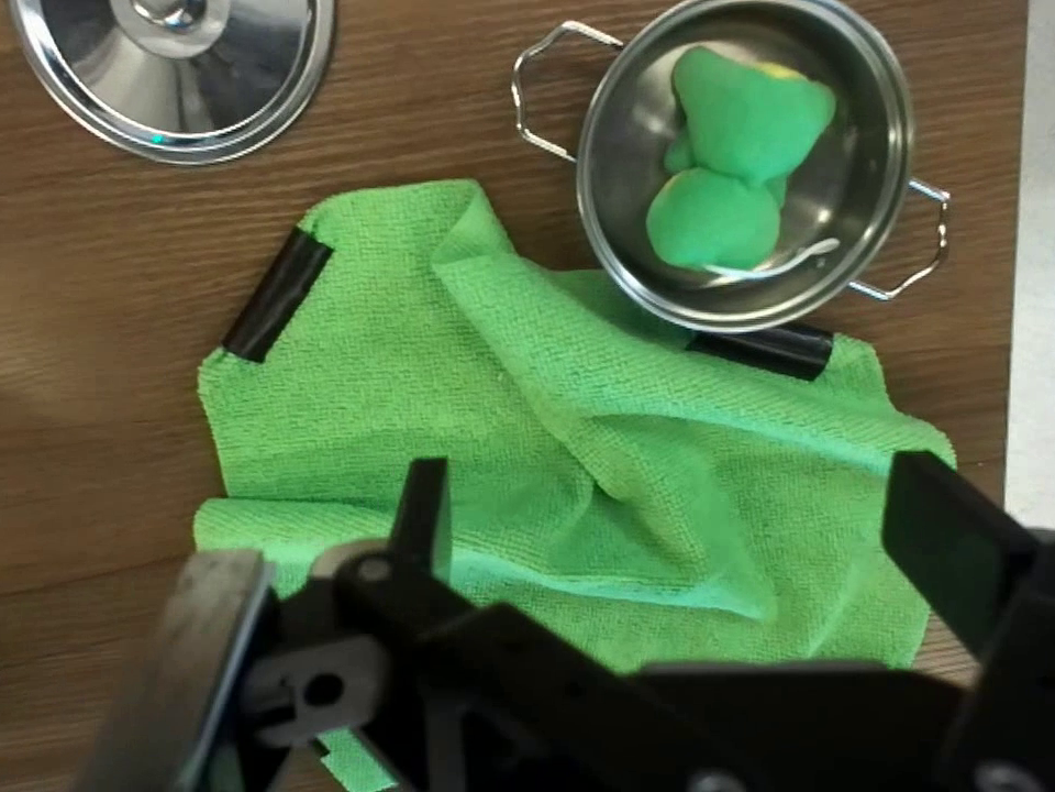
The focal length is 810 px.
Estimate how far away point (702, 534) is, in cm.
31.0
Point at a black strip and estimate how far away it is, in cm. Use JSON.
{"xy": [302, 256], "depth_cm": 27.3}
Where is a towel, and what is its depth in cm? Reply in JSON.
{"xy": [669, 474], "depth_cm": 30.1}
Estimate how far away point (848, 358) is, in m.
0.296
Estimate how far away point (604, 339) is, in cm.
27.6
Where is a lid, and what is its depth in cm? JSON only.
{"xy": [180, 75], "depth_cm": 25.9}
